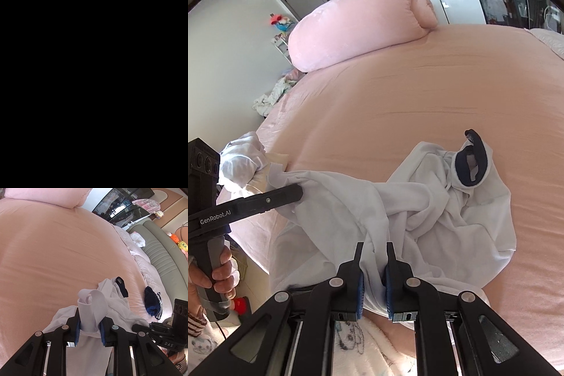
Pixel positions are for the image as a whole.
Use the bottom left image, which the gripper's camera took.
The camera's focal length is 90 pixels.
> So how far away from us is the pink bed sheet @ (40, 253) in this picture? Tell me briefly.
The depth of the pink bed sheet @ (40, 253) is 8.4 in.
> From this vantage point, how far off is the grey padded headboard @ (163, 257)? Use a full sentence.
The distance between the lens and the grey padded headboard @ (163, 257) is 32.9 in.
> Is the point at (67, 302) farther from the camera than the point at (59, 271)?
Nope.
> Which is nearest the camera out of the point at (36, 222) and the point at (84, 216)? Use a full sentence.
Looking at the point at (36, 222) and the point at (84, 216), what sits nearer the lens is the point at (36, 222).
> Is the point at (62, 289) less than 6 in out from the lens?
Nope.
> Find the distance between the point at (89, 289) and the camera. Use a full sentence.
The range from the camera to the point at (89, 289) is 10.1 in.
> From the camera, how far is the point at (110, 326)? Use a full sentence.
From the viewpoint of this photo, the point at (110, 326) is 3.1 in away.
